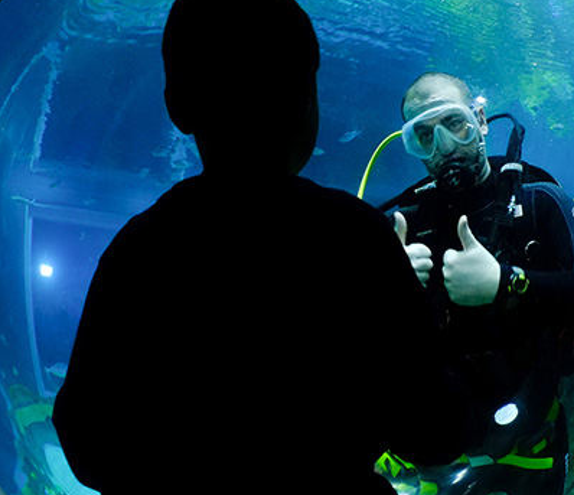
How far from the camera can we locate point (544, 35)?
14.5ft

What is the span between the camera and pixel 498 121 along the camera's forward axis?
19.1 feet

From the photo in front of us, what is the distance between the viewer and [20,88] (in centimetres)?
310

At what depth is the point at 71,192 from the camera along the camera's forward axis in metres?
3.87

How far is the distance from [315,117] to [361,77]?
13.4 feet

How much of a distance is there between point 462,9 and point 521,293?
2.86 metres

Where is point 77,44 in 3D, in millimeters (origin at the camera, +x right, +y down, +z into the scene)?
(-1160, -1129, 3366)

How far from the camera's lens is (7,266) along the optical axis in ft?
11.1

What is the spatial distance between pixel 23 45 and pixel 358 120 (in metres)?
2.79

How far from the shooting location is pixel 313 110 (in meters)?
0.99

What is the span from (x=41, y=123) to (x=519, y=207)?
8.66 feet

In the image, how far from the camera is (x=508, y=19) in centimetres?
441

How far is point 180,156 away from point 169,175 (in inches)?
6.5

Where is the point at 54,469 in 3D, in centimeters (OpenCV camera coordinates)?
(-121, 116, 307)

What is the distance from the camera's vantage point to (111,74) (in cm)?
373

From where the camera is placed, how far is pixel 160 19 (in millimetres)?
3669

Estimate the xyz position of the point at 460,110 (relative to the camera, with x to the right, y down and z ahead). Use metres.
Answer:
(0.84, -0.65, 2.77)
